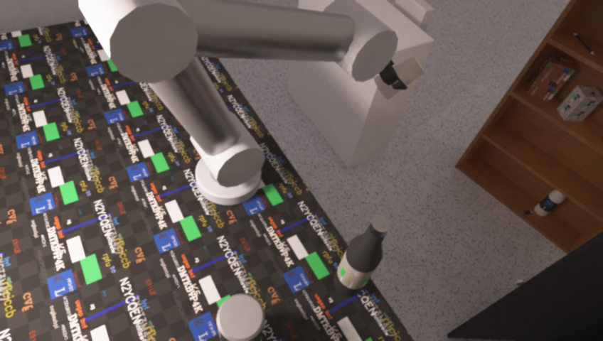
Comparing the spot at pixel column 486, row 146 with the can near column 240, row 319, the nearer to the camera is the can near column 240, row 319.
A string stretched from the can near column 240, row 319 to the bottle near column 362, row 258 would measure 21 centimeters.
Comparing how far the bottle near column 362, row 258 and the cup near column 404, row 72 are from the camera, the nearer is the bottle.
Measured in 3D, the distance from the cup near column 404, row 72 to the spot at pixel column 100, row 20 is 72 centimeters.
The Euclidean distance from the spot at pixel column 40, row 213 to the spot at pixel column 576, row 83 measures 187 centimeters.
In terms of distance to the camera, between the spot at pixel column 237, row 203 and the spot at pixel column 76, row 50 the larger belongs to the spot at pixel column 76, row 50.
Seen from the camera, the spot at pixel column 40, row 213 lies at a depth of 78 centimeters.
